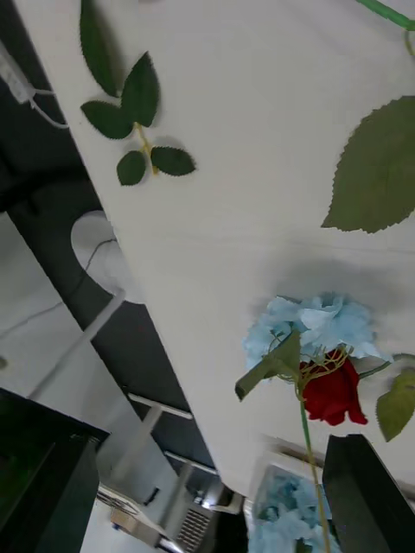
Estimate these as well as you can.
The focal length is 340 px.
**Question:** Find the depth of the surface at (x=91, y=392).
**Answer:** Approximately 2.452 m

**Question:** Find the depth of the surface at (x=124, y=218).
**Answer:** Approximately 0.411 m

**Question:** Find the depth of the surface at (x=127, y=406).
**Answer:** Approximately 2.848 m

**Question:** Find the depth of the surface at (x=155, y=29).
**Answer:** Approximately 0.259 m

